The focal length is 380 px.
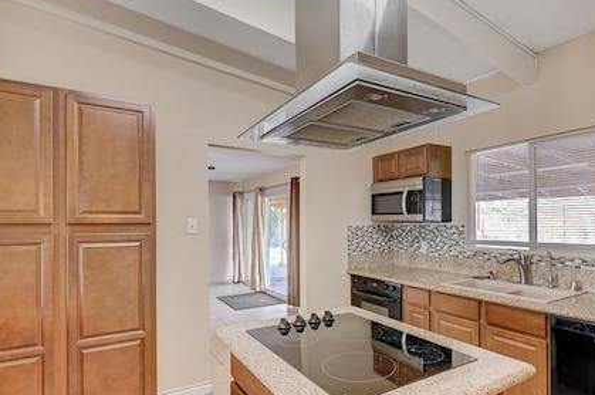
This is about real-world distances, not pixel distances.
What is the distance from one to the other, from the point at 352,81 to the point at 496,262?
246 cm

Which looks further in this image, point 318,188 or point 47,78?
point 318,188

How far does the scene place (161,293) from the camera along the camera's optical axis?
9.99 feet

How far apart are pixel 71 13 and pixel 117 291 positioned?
1823mm

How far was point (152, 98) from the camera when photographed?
3084mm

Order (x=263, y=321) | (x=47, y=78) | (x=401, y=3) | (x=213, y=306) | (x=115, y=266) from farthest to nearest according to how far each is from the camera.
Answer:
(x=213, y=306) > (x=47, y=78) > (x=115, y=266) > (x=263, y=321) > (x=401, y=3)

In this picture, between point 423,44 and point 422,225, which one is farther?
point 422,225

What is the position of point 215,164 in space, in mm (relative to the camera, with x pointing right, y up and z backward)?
(-1210, 489, -6140)

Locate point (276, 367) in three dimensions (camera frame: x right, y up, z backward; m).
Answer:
(-0.06, -0.57, -1.26)

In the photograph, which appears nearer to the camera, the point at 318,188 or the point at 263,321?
the point at 263,321

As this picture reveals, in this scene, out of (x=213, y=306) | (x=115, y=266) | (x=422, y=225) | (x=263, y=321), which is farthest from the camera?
(x=213, y=306)

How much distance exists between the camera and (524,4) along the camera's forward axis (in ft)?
7.42

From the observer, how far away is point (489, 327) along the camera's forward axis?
2.29 m

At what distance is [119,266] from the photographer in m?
2.35

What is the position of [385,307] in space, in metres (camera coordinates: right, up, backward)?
(0.82, -1.02, -3.35)

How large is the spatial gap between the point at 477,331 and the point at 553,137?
5.12 ft

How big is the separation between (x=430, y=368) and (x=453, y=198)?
2531 millimetres

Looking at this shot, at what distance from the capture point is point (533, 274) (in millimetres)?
2628

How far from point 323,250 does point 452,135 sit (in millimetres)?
1682

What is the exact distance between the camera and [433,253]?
360cm

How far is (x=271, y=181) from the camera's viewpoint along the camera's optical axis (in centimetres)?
703

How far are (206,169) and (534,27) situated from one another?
2.64 metres

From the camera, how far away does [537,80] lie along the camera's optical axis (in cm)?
274
